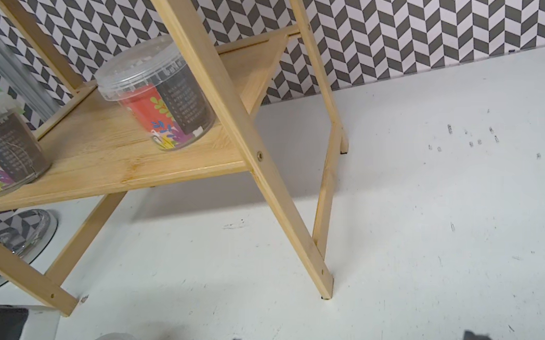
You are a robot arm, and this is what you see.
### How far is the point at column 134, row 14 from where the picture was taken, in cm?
approximately 67cm

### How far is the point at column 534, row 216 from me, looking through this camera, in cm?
approximately 31cm

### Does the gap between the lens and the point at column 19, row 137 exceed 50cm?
no

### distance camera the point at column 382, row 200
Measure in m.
approximately 0.40m

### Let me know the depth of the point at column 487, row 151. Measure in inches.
approximately 15in

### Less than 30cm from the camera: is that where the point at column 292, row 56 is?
no

